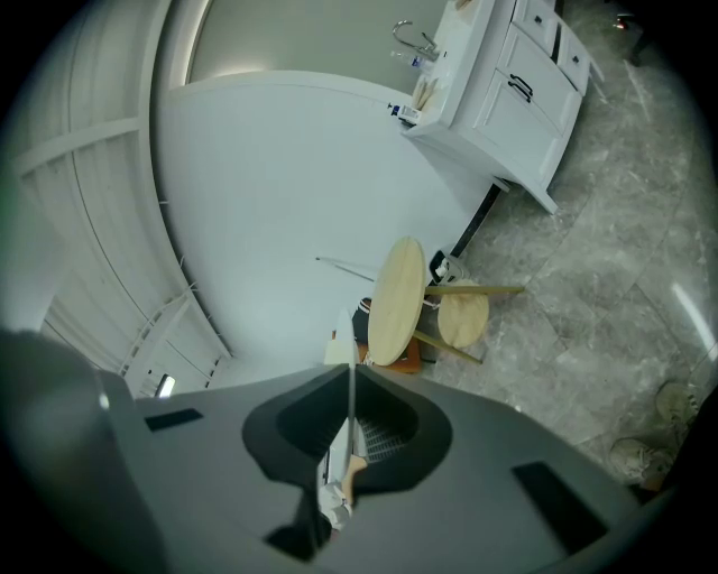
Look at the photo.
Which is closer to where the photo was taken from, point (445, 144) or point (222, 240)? Point (445, 144).
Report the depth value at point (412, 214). Approx. 108.5 cm.
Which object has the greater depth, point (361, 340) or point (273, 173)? Point (361, 340).
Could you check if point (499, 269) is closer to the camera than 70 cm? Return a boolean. False
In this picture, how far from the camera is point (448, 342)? Approx. 85.0 cm.
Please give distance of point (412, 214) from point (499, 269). Approx. 67.6 cm.
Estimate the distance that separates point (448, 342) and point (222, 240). Approx. 186.1 cm.
